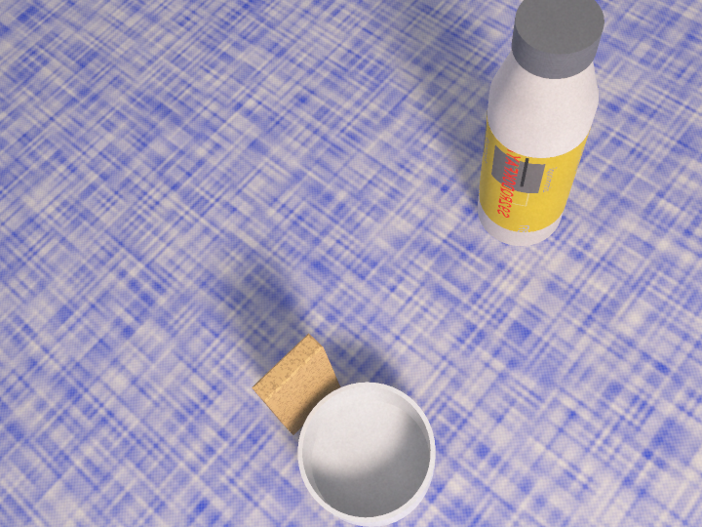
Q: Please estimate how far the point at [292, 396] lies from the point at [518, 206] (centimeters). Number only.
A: 13
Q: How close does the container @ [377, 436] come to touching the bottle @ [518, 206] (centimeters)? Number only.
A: 10
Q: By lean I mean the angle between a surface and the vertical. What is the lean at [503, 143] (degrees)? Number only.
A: 1
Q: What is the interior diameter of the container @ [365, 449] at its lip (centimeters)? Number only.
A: 5
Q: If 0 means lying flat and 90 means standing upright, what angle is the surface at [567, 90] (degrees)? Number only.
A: 73
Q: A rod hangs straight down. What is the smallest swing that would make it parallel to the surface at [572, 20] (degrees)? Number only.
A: 90
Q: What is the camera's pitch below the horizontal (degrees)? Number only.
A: 64
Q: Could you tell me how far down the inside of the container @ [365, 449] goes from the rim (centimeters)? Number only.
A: 2
